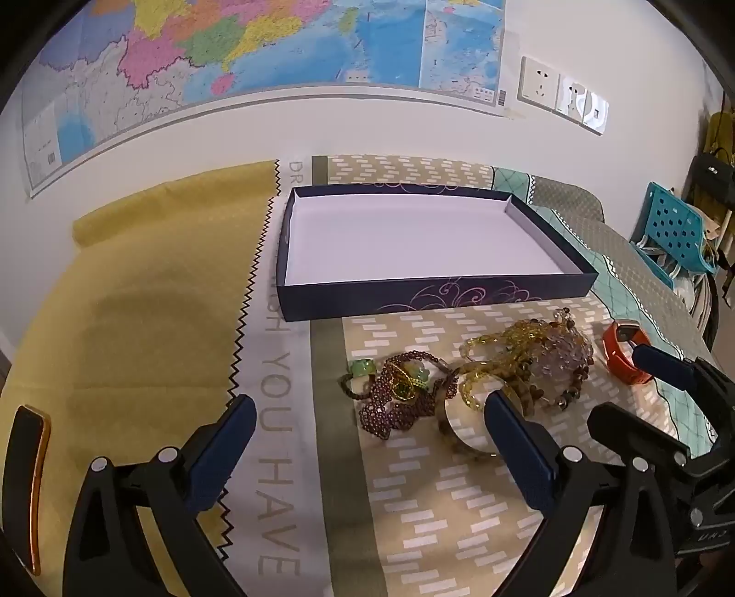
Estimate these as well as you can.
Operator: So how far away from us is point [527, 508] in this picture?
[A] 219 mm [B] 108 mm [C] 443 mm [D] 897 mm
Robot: [B]
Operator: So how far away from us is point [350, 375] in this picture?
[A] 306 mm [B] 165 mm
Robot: [B]
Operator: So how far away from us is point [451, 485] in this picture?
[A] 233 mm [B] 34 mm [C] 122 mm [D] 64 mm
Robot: [C]
